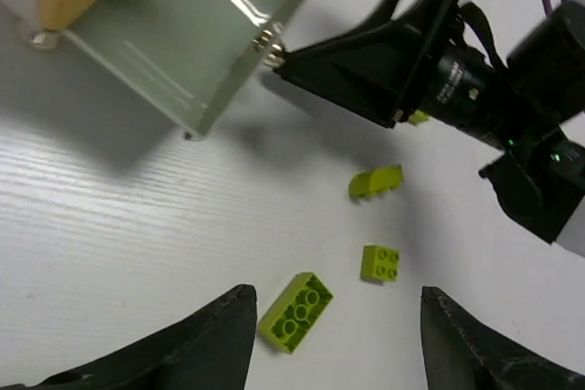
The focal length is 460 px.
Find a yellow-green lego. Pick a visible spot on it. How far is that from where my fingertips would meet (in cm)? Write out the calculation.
Where the fingertips would meet: pixel (336, 296), depth ≈ 14.9 cm
Yellow-green lego: pixel (303, 301), depth ≈ 38.6 cm
Ahead = object depth - fingertip depth = 38.6 - 14.9 = 23.7 cm
Right of the fingertips ≈ -3.6 cm
Down from the fingertips ≈ 3.1 cm
Distance = √(ahead² + right² + down²) = √(23.7² + (-3.6)² + 3.1²) = 24.2 cm
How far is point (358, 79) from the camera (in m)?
0.309
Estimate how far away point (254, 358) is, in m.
0.376
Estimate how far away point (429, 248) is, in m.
0.519
